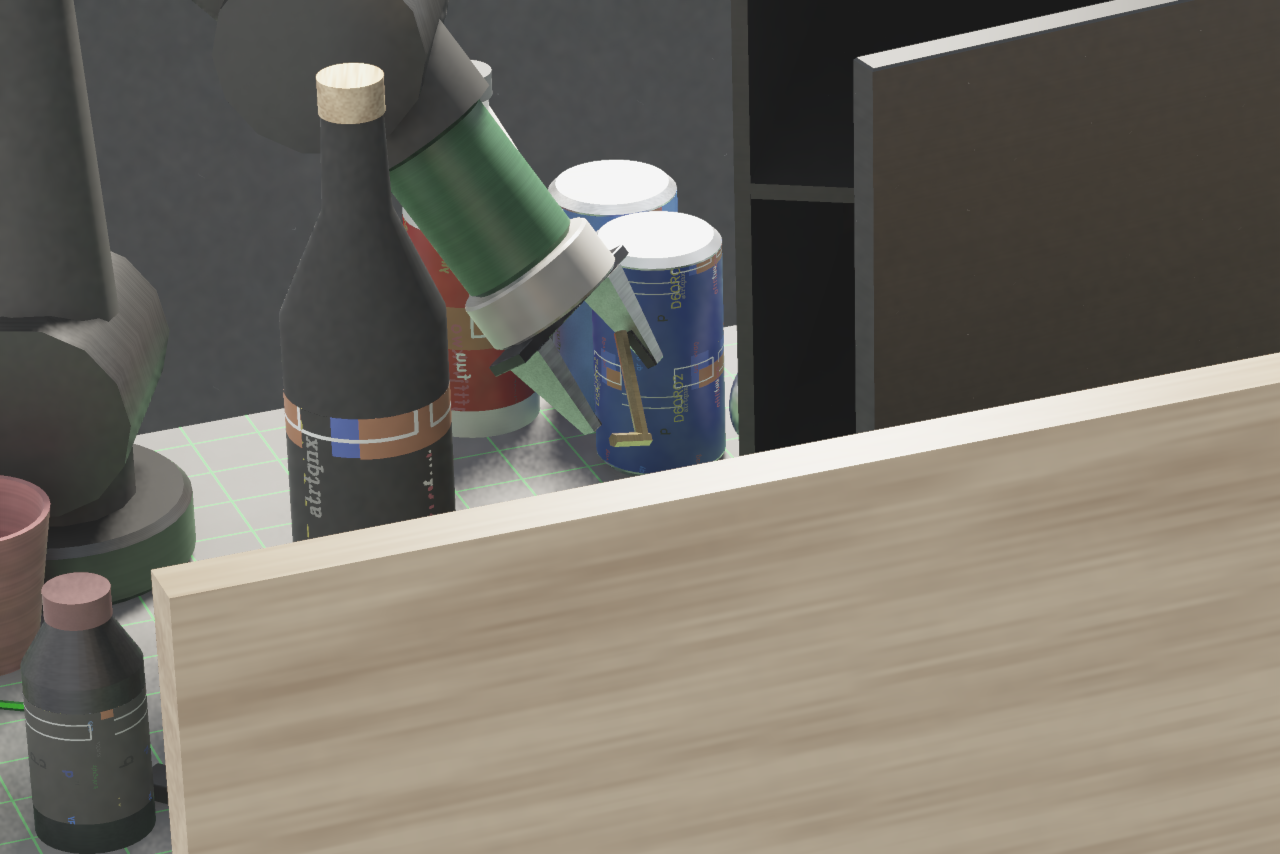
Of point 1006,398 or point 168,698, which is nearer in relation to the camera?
point 168,698

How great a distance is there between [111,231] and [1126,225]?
1138mm

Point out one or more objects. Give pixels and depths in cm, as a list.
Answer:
- bottle (363, 339): 225.1 cm
- hex key (632, 397): 241.8 cm

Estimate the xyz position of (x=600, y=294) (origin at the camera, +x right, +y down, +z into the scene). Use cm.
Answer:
(-1.9, -6.4, 242.5)

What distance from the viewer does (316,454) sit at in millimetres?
2282

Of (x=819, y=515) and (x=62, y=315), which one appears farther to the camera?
(x=62, y=315)

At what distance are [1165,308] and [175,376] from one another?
45.56 inches

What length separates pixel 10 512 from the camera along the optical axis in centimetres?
239.3

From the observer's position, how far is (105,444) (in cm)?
239.3

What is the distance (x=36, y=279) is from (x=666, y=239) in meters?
0.326

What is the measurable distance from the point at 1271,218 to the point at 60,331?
2.245ft

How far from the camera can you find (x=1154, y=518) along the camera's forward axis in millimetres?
1614

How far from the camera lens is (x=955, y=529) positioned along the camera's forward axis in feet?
5.209

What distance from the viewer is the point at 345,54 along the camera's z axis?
2319 millimetres

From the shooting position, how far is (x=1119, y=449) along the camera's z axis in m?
1.598

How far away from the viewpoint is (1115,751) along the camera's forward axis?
64.81 inches

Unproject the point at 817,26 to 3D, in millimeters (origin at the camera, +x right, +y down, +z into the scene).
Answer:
(80, -180, 2262)
